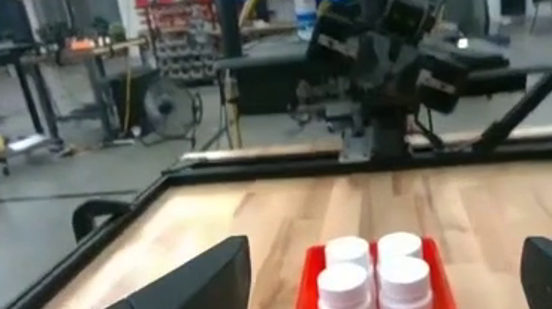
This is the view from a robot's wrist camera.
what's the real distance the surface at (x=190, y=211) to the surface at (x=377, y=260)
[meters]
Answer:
I'd say 0.38 m.
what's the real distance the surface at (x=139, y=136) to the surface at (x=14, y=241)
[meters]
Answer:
I'd say 1.44 m.
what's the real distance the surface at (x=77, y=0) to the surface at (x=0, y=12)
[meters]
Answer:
I'd say 0.67 m.
